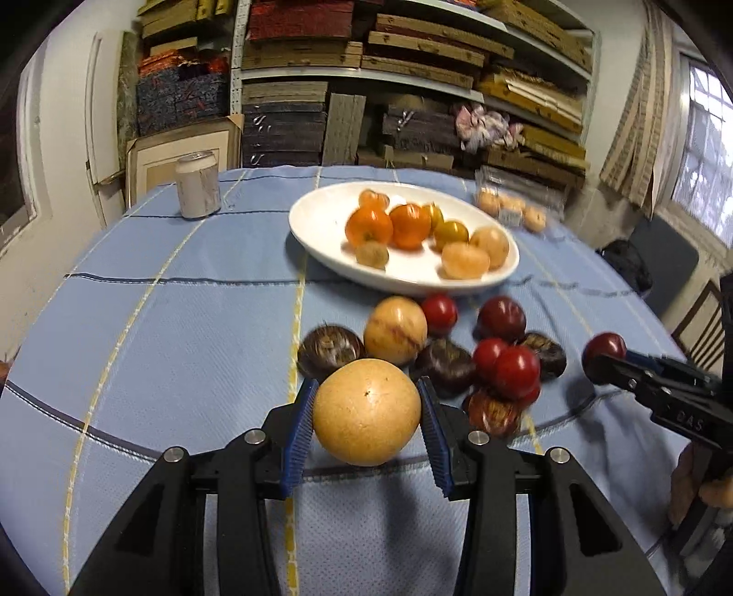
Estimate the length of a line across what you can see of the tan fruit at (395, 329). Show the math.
Actual size ≈ 3.9 cm
Endpoints: (368, 320), (426, 340)
Size in pixels = √((426 − 368)² + (340 − 320)²) = 61 px
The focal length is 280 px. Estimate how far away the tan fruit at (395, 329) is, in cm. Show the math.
Distance = focal length × actual size / size in pixels = 280 × 3.9 / 61 = 17.9 cm
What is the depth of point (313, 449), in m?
0.142
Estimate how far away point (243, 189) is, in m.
0.429
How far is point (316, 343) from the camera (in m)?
0.173
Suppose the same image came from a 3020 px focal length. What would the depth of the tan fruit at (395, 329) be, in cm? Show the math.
Distance = focal length × actual size / size in pixels = 3020 × 3.9 / 61 = 193.1 cm
